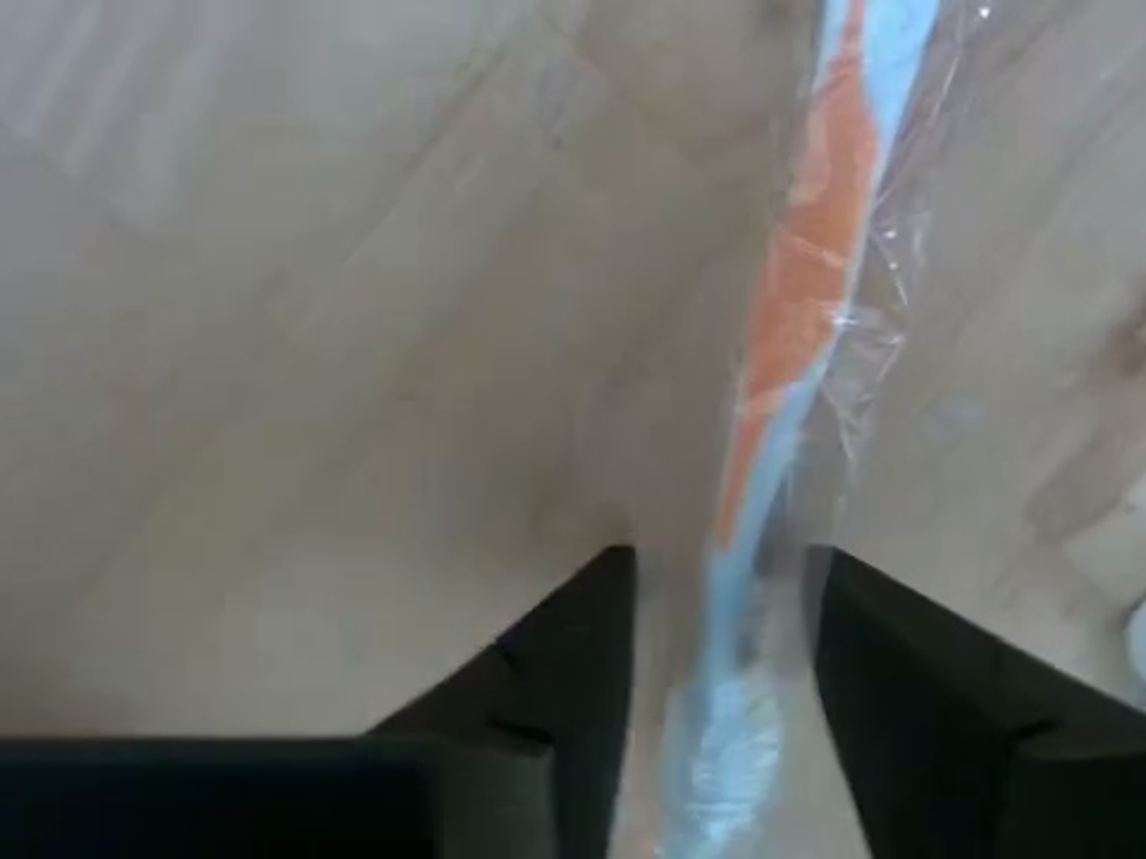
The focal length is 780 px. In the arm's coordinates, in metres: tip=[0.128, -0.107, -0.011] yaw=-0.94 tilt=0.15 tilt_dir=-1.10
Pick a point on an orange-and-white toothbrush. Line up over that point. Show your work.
Orange-and-white toothbrush: at (791, 359)
Going straight down, the gripper lands at: (712, 571)
Error right in the picture ≈ 0.008 m
Error up in the picture ≈ 0.031 m
Picture right, in the arm's axes = (cos(yaw), sin(yaw)) = (cos(-0.94), sin(-0.94)) = (0.590, -0.808)
Picture up, in the arm's axes = (-sin(yaw), cos(yaw)) = (0.808, 0.590)
Move = error right * picture right + error up * picture up = 0.008 * (0.590, -0.808) + 0.031 * (0.808, 0.590) = (0.030, 0.012) m
Goal = tip + move = (0.128, -0.107) + (0.030, 0.012) = (0.158, -0.095) m
Length of the move = sqrt(0.030^2 + 0.012^2) = 0.032 m
Lined up before moving (within 0.02 m)? 0.032 >= 0.02, so no
